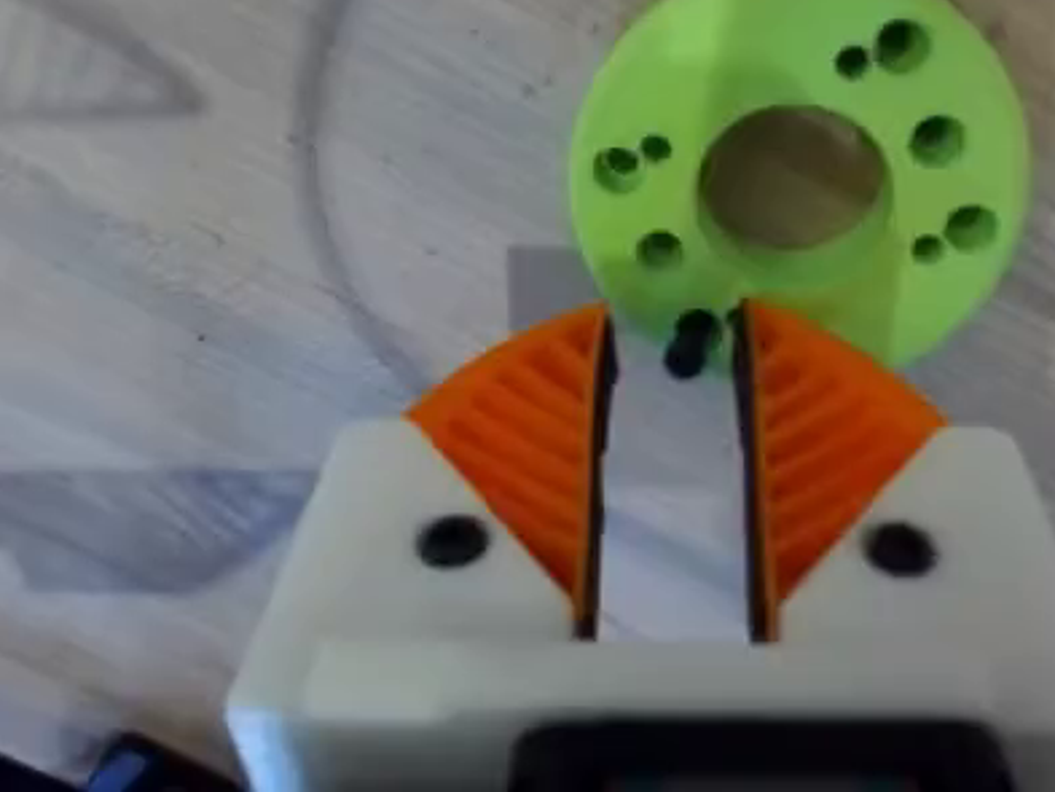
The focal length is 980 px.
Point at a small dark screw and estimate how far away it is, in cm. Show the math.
Location: (688, 342)
Edges: (674, 376), (707, 312)
Size in pixels = √((707 - 674)² + (376 - 312)²) = 72 px
Actual size ≈ 1.5 cm
Depth = focal length × actual size / size in pixels = 980 × 1.5 / 72 = 20.4 cm
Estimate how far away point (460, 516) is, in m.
0.15
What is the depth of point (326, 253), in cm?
23.0
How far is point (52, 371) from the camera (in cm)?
25.4
